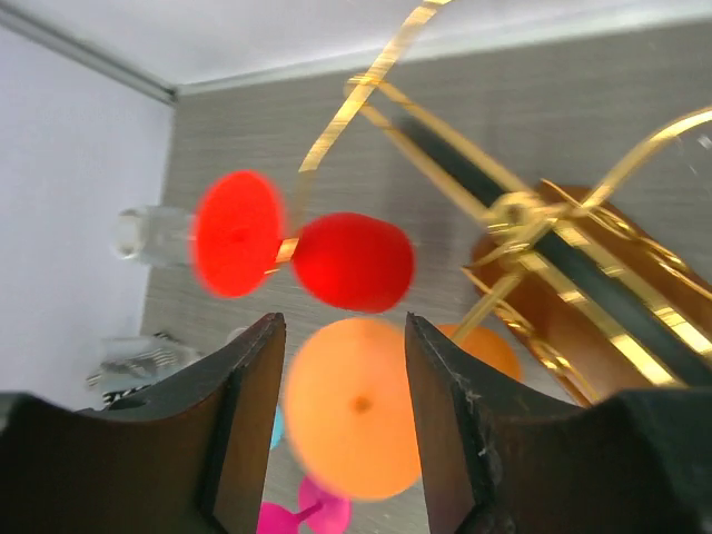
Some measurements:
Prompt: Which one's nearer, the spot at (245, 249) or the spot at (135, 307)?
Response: Out of the spot at (245, 249) and the spot at (135, 307), closest to the camera is the spot at (245, 249).

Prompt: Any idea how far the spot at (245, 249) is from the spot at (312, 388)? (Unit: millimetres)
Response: The spot at (245, 249) and the spot at (312, 388) are 96 millimetres apart.

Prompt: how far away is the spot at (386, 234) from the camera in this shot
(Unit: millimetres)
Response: The scene depth at the spot at (386, 234) is 344 millimetres.

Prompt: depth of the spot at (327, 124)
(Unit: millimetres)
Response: Looking through the camera, the spot at (327, 124) is about 557 millimetres away.

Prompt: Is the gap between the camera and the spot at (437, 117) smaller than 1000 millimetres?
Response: Yes

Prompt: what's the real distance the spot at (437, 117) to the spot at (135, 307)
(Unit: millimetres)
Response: distance from the spot at (437, 117) to the spot at (135, 307) is roughly 612 millimetres

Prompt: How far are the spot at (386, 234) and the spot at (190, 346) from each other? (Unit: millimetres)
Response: The vector from the spot at (386, 234) to the spot at (190, 346) has a length of 429 millimetres.

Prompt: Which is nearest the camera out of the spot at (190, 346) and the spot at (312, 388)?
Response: Comparing how far the spot at (190, 346) and the spot at (312, 388) are from the camera, the nearer is the spot at (312, 388).

